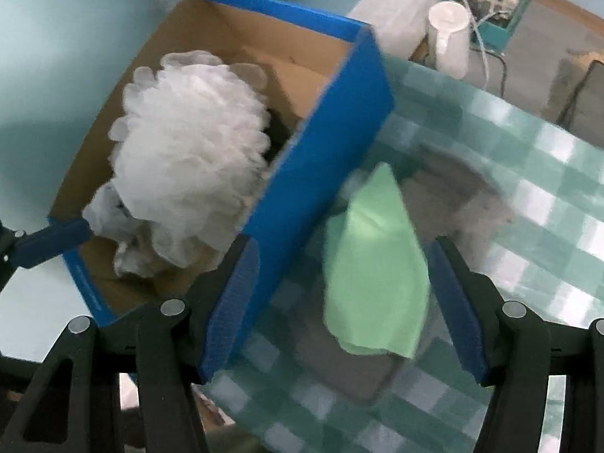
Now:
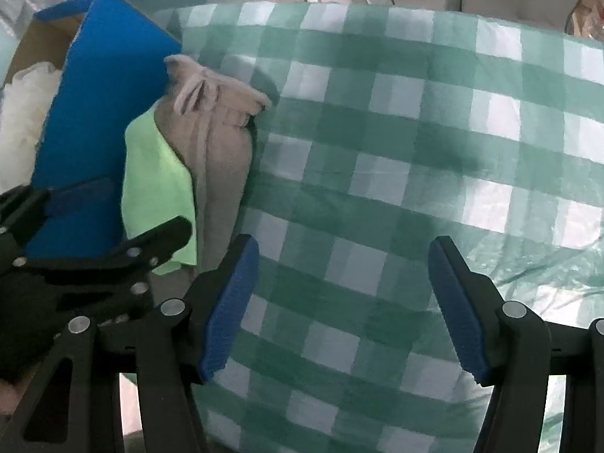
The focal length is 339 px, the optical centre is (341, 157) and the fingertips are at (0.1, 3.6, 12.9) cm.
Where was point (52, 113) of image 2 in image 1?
[294, 152]
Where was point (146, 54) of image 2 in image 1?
[373, 105]
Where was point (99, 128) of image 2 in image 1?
[316, 179]
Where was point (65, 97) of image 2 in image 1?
[311, 136]
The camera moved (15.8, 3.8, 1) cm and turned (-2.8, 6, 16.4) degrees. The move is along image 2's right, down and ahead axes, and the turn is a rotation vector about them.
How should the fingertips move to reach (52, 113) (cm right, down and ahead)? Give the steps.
Match in image 1: (294, 152)
Lens distortion: too large to triangulate
Depth ≈ 17.8 cm
Right of the camera ≈ -21.1 cm
Down from the camera ≈ -3.2 cm
Offset = (right, down, depth) − fingertips = (-21.1, -3.2, 17.8) − (0.1, 3.6, 12.9) = (-21.2, -6.8, 4.9) cm
Between the fingers? no
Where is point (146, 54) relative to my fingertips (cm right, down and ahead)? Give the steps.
Match in image 1: (373, 105)
Lens distortion: too large to triangulate
Depth ≈ 25.7 cm
Right of the camera ≈ -17.5 cm
Down from the camera ≈ -9.2 cm
Offset = (right, down, depth) − fingertips = (-17.5, -9.2, 25.7) − (0.1, 3.6, 12.9) = (-17.6, -12.8, 12.8) cm
Between the fingers? no
